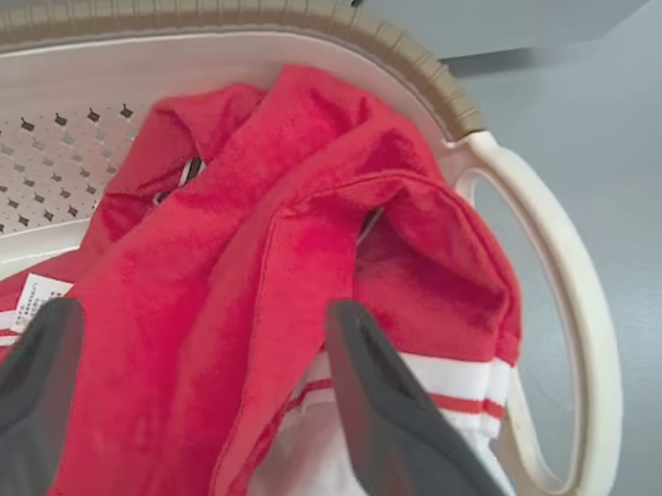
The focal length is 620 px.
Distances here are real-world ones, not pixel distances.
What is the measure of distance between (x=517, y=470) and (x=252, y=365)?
0.074 metres

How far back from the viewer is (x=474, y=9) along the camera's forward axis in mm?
289

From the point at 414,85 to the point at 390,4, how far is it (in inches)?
3.74

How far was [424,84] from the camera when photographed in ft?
0.586

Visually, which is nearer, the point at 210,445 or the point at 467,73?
the point at 210,445

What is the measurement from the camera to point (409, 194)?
0.556ft

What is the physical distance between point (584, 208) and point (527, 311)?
66 mm

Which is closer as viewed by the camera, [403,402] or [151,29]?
[403,402]

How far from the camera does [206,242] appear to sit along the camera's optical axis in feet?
0.621

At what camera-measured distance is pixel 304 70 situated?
191 mm

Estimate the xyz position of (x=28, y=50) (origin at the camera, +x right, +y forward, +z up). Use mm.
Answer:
(-90, 170, 59)

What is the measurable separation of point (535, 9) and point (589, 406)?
0.216m

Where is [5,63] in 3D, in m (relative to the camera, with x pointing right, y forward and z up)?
(-0.098, 0.171, 0.056)

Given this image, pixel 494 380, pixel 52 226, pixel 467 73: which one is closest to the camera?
pixel 494 380

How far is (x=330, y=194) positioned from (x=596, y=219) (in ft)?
0.752

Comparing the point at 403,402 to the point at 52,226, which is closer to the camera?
the point at 403,402

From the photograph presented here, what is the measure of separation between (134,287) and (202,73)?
0.073m

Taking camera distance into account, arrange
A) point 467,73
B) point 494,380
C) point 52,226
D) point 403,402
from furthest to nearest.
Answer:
point 467,73 > point 52,226 > point 494,380 > point 403,402

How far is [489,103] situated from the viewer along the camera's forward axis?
13.83 inches

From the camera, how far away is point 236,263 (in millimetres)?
178

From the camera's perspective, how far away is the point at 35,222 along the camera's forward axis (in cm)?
26.4

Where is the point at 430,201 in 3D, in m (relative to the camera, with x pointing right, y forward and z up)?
(0.025, 0.167, 0.012)

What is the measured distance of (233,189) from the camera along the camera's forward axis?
18.7 cm
